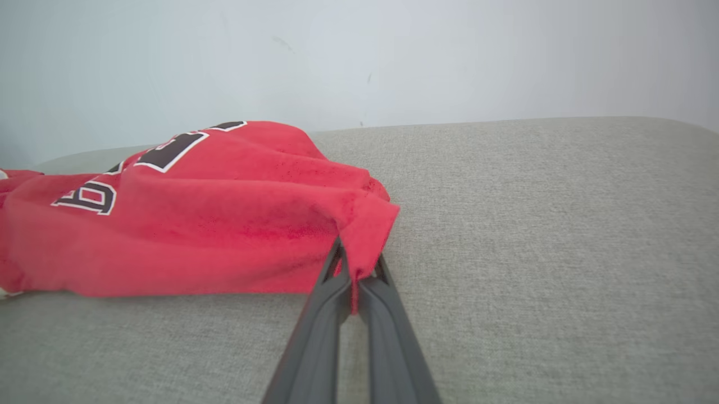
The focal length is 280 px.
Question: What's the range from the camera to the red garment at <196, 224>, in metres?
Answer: 0.14 m or so.

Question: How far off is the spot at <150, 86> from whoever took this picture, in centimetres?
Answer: 52 cm, roughly.

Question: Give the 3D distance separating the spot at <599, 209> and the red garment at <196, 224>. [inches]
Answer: I get 9 in.

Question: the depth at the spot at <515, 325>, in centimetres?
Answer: Maybe 12 cm.

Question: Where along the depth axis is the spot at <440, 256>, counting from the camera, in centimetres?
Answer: The spot at <440, 256> sits about 16 cm away.

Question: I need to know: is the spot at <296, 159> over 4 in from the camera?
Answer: Yes.

